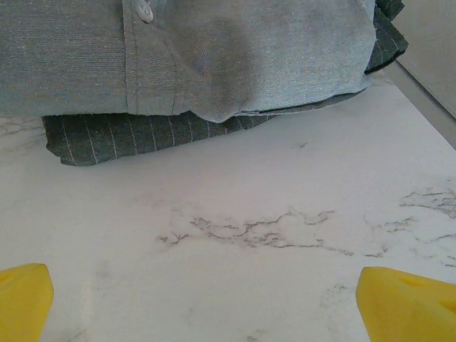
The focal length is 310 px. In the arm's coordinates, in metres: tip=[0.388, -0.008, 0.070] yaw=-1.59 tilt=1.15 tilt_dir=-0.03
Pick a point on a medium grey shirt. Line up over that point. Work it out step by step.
Medium grey shirt: pixel (216, 44)
Where the gripper would land: (202, 328)
Gap right in the image ≈ 0.006 m
Gap up in the image ≈ 0.121 m
Image right, in the arm's axes = (cos(yaw), sin(yaw)) = (cos(-1.59), sin(-1.59)) = (-0.019, -1.000)
Image up, in the arm's axes = (-sin(yaw), cos(yaw)) = (1.000, -0.019)
Move = gap right × image right + gap up × image up = 0.006 × (-0.019, -1.000) + 0.121 × (1.000, -0.019) = (0.121, -0.008) m
New position = tip + move = (0.388, -0.008) + (0.121, -0.008) = (0.509, -0.016) m
Distance to move = √(0.121² + (-0.008)²) = 0.121 m
Lined up to begin with (within 0.02 m)? 0.121 ≥ 0.02, so no
